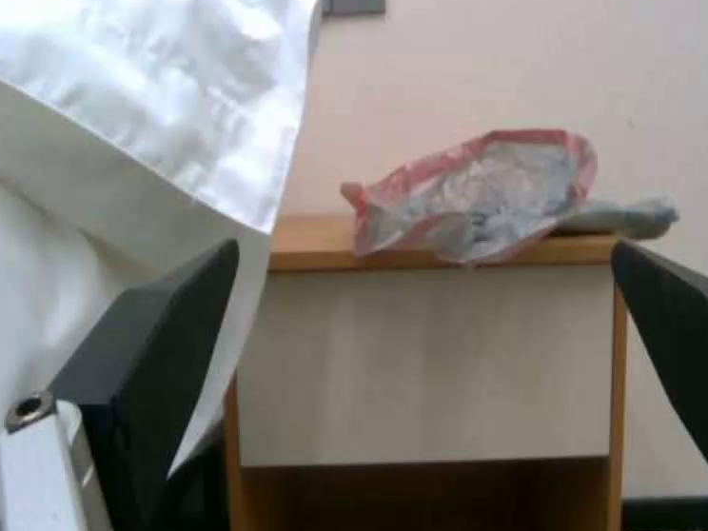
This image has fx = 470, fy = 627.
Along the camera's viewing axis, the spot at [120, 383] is 0.078 m out.
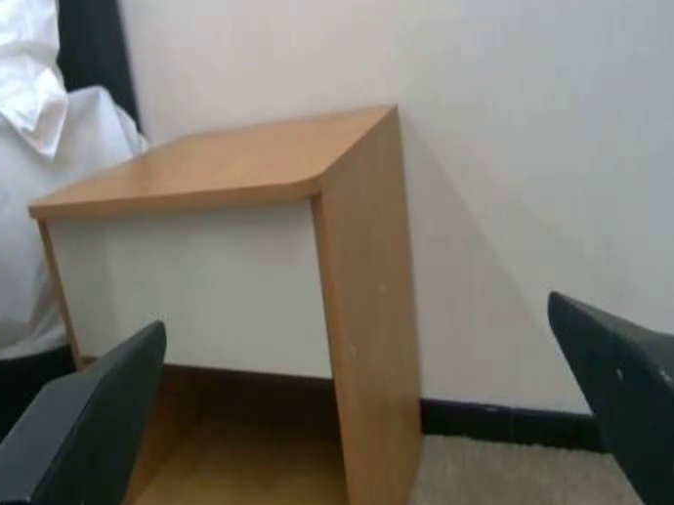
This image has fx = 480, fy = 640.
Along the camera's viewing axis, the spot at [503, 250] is 0.732 m out.
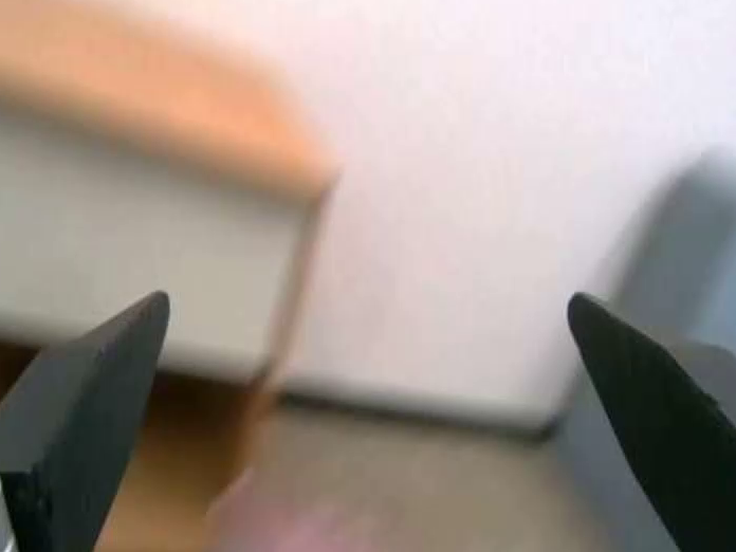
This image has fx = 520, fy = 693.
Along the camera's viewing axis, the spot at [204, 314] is 0.465 m out.
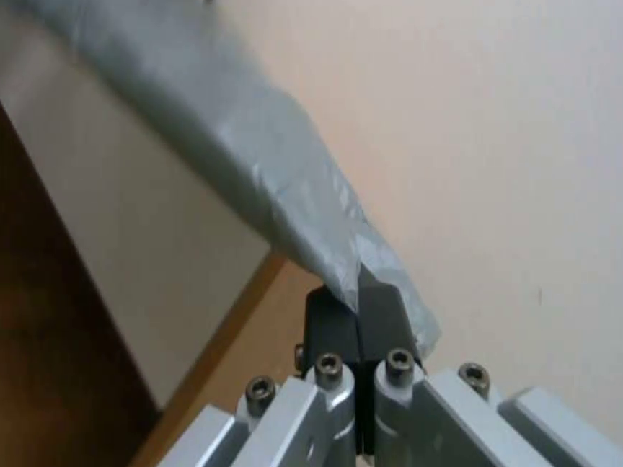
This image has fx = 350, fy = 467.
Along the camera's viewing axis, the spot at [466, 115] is 0.510 m out.
